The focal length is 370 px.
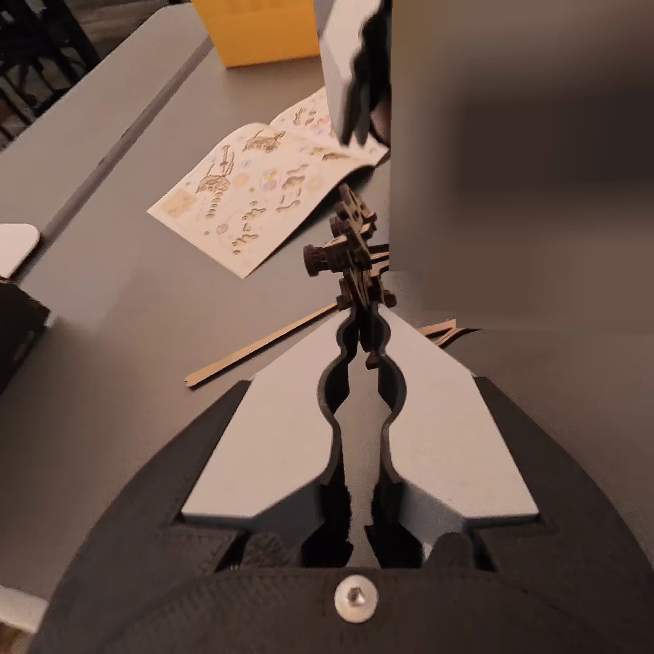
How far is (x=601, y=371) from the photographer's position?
0.178 m

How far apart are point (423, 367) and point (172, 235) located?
28.6 centimetres

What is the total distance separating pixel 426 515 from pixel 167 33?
2.541 ft

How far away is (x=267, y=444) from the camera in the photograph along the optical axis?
7.9 centimetres

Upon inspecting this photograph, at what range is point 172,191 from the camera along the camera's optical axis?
0.357 metres

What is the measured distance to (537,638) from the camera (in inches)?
1.65

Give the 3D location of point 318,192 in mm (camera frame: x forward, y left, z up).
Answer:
(299, 4, 105)

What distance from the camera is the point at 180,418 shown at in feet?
0.733

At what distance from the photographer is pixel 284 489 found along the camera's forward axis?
69 mm

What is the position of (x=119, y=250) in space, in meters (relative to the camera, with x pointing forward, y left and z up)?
(0.328, 0.168, 0.061)

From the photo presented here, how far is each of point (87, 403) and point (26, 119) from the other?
7.777 feet

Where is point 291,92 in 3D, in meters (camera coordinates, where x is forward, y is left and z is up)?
(0.427, 0.035, 0.258)

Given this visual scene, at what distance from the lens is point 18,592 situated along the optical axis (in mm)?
188

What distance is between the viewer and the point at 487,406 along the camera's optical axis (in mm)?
83

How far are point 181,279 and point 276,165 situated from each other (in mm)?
127

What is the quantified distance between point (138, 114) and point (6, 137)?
7.555ft

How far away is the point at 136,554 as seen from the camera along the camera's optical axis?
0.202 feet

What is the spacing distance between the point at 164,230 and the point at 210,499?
30.6 centimetres
